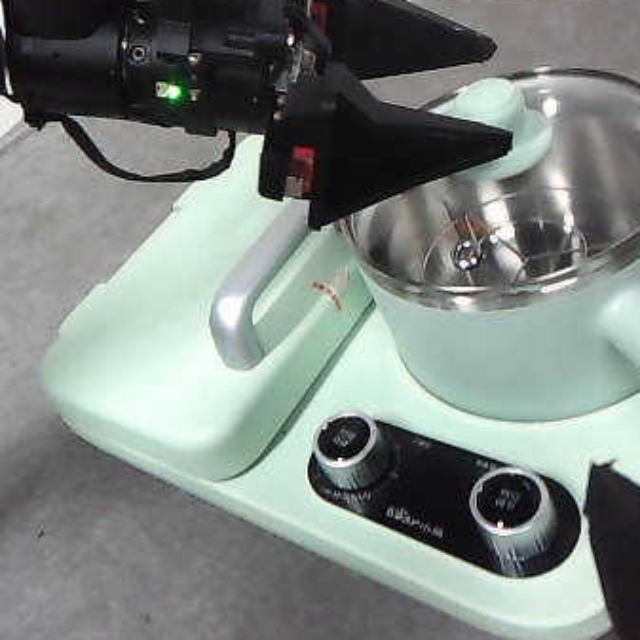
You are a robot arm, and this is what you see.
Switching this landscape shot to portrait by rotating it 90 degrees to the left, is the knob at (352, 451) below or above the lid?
Below.
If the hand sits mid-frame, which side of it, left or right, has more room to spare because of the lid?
Left.
